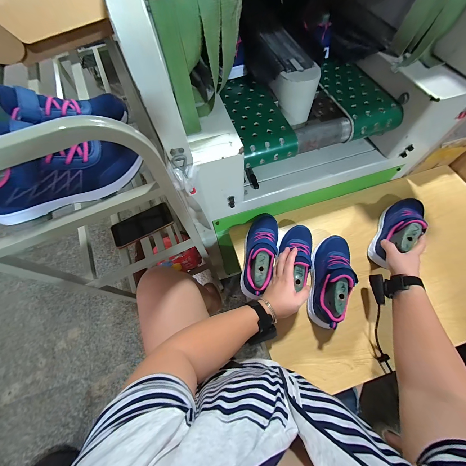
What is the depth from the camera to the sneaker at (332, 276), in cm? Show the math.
Edge pixels: (338, 235), (328, 329)
Physical size across the line of sight: about 23.8 cm
Size in the image = sqrt((338 - 328)^2 + (329 - 235)^2) = 95 px
Focal length: about 200 px
Depth = focal length * physical size / size in the image = 200 * 23.8 / 95 = 50.1 cm
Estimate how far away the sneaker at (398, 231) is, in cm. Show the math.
Edge pixels: (420, 201), (371, 261)
Physical size across the line of sight: about 21.8 cm
Size in the image = sqrt((420 - 371)^2 + (261 - 201)^2) = 77 px
Depth = focal length * physical size / size in the image = 200 * 21.8 / 77 = 56.6 cm
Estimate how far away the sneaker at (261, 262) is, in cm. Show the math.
Edge pixels: (265, 213), (254, 299)
Physical size across the line of sight: about 23.4 cm
Size in the image = sqrt((265 - 254)^2 + (299 - 213)^2) = 87 px
Depth = focal length * physical size / size in the image = 200 * 23.4 / 87 = 53.8 cm
